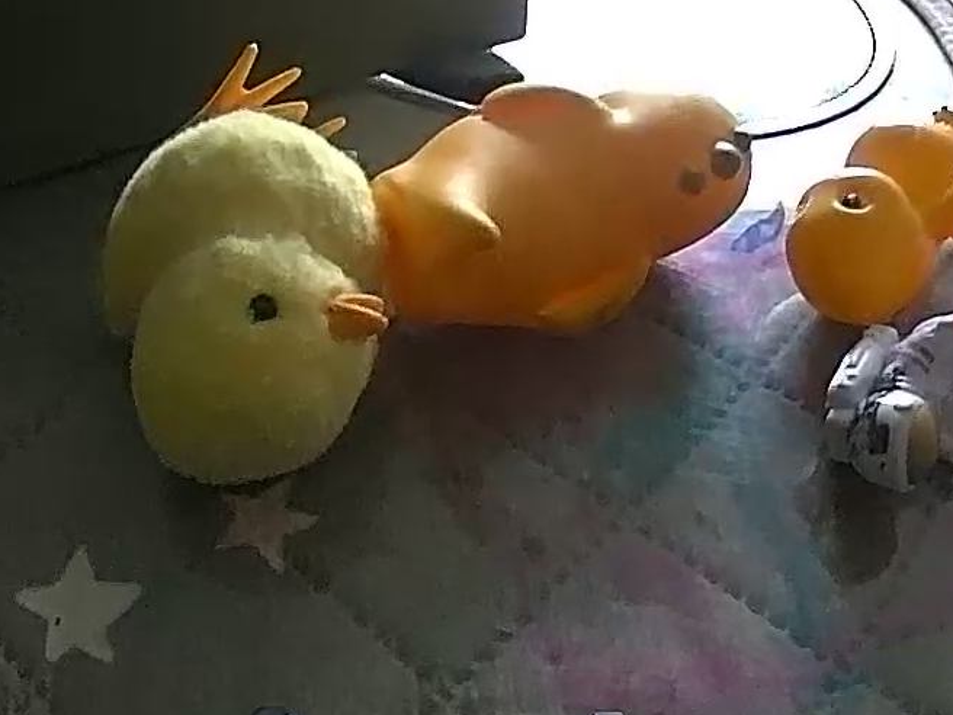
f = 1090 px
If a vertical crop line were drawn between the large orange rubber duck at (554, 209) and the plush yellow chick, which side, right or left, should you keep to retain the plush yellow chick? Left.
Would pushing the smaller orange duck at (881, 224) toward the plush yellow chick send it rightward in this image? No.
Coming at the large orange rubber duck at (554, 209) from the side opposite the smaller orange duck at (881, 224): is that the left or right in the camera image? Left.
